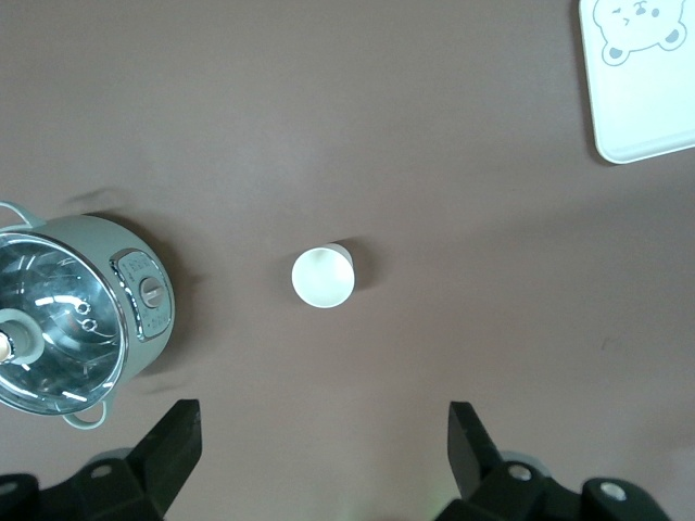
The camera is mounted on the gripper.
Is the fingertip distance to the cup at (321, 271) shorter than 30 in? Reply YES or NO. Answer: YES.
